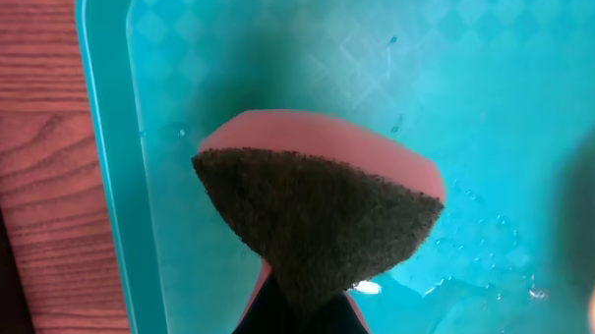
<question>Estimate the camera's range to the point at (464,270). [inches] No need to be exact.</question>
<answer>7</answer>
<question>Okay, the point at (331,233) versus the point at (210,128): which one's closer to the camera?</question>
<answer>point at (331,233)</answer>
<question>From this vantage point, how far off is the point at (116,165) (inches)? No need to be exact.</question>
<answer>6</answer>
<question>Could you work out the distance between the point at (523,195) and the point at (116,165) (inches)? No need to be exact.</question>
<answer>9</answer>
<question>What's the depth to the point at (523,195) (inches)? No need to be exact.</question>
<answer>7</answer>
